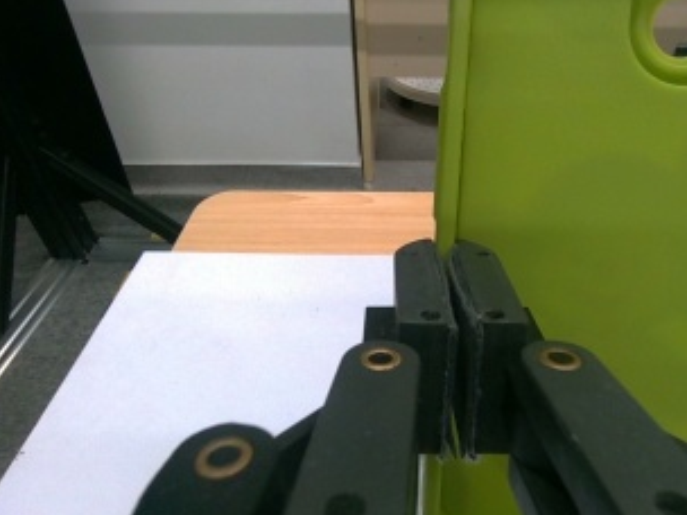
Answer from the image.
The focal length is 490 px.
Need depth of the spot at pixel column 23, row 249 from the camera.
141.9 cm.
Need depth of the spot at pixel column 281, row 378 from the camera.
23.2 cm.
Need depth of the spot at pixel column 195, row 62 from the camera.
127.1 cm.
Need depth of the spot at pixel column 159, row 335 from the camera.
25.9 cm.
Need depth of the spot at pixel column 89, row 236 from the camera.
136.7 cm.
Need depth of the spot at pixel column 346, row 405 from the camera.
6.3 cm.
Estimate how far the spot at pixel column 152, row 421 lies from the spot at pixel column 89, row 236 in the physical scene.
129.4 cm.
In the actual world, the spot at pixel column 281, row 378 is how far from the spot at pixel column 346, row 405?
17.6 cm.
